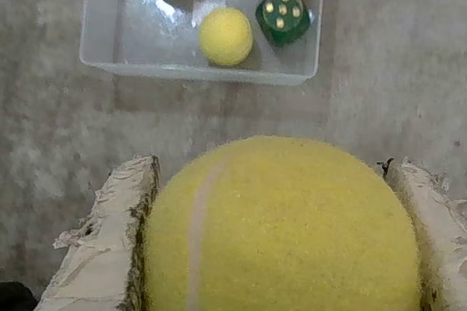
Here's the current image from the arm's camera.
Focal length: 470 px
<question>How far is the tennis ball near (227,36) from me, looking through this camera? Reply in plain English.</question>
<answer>From the lens, the tennis ball near (227,36) is about 20.6 inches away.</answer>
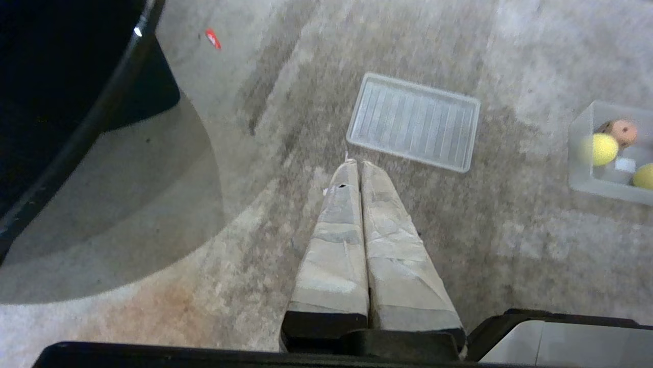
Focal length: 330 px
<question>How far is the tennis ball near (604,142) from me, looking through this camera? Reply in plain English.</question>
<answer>From the lens, the tennis ball near (604,142) is about 25.9 inches away.</answer>
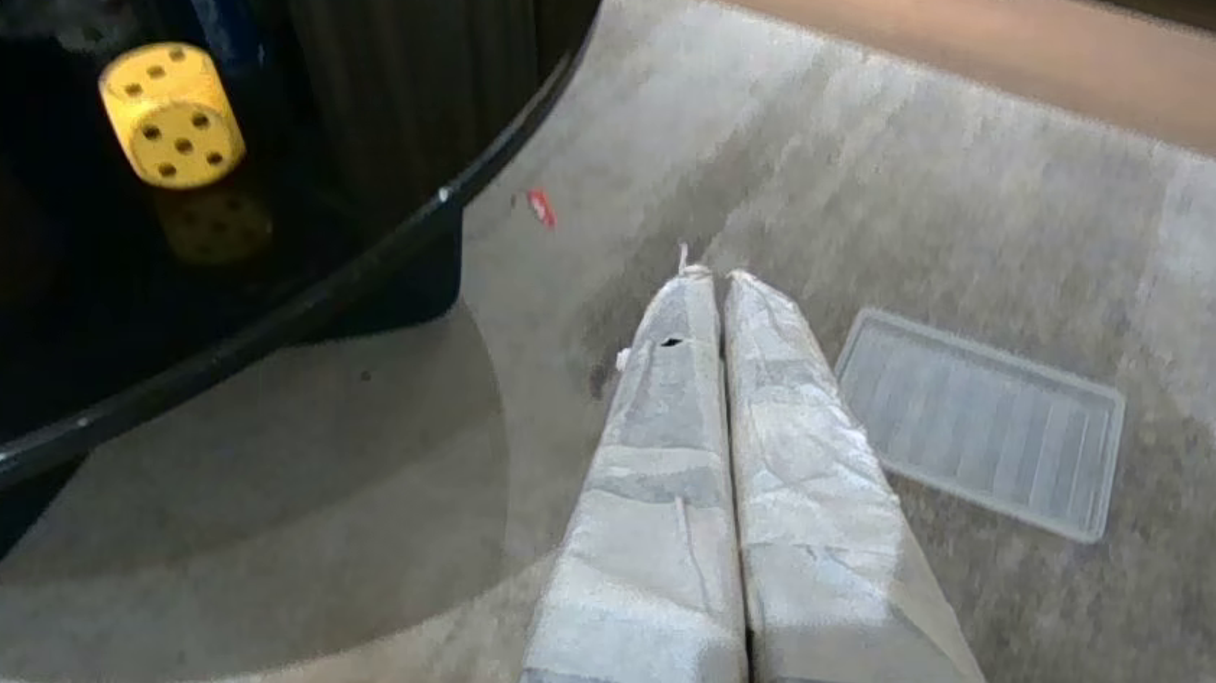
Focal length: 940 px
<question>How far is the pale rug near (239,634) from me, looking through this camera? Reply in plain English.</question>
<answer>From the lens, the pale rug near (239,634) is about 30.2 inches away.</answer>
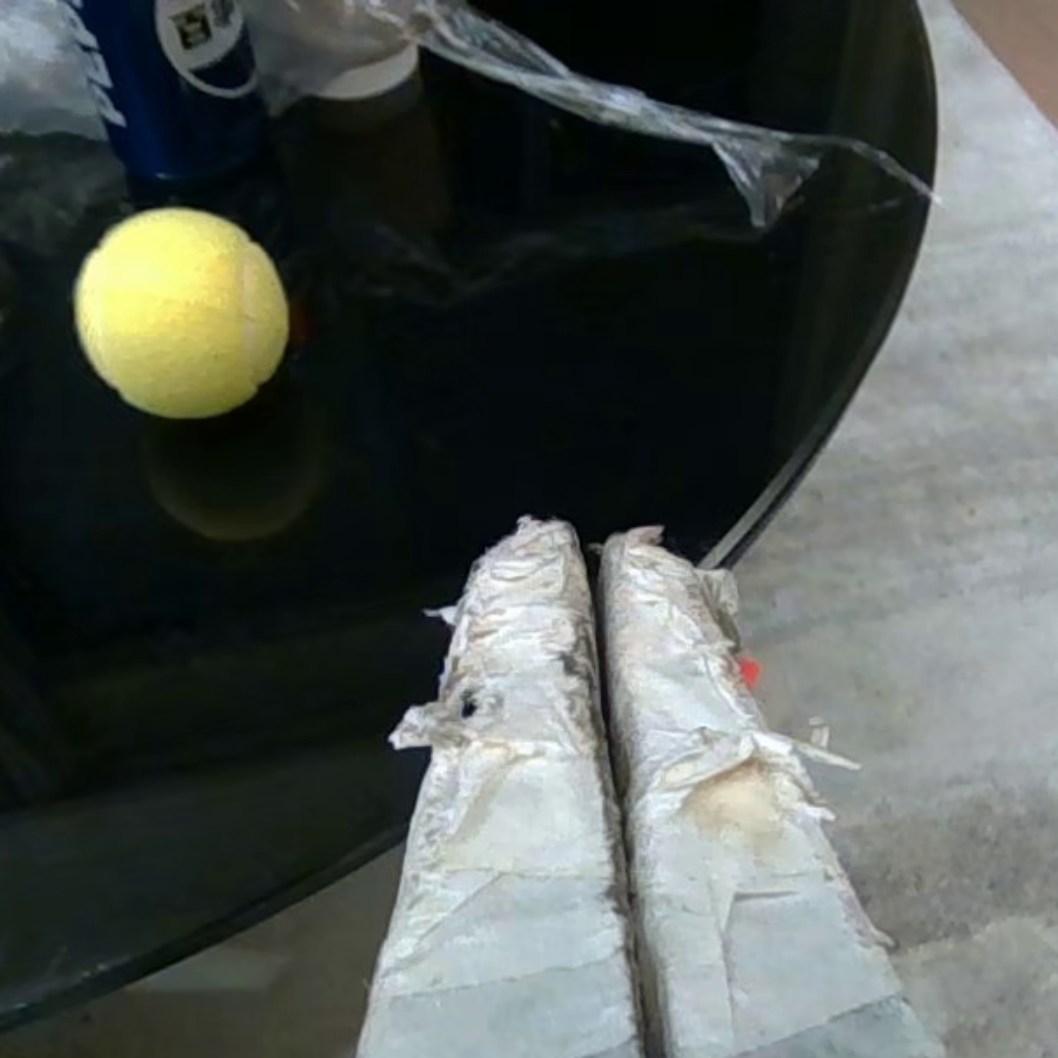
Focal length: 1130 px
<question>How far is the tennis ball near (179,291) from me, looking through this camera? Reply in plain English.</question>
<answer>From the lens, the tennis ball near (179,291) is about 13.4 inches away.</answer>
